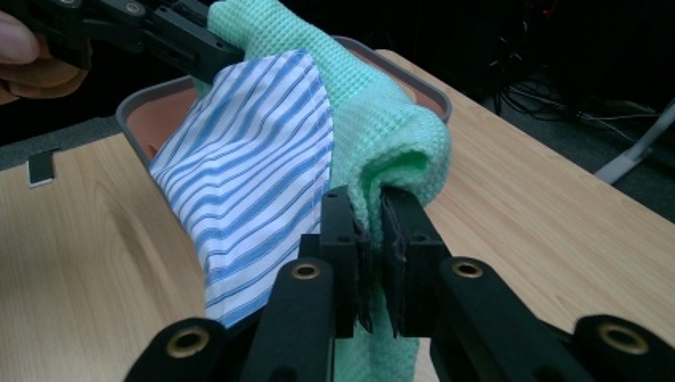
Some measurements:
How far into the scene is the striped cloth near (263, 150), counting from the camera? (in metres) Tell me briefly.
Somewhere near 0.144 meters.
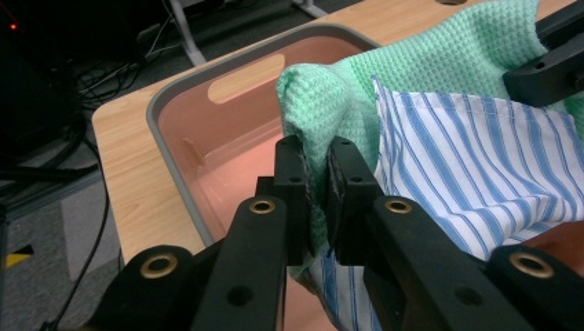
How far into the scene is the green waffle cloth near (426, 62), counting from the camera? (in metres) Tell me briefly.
Somewhere near 0.136 meters.
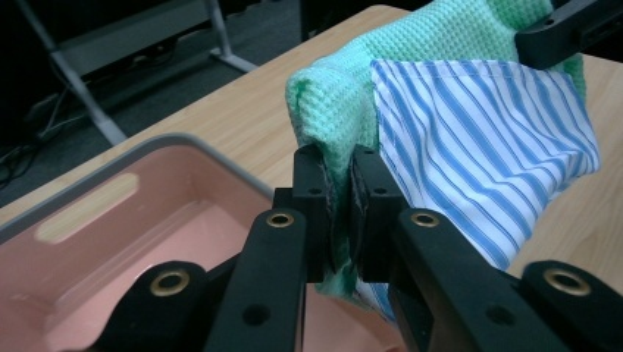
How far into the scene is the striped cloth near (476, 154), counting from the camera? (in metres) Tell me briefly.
Somewhere near 0.131 meters.
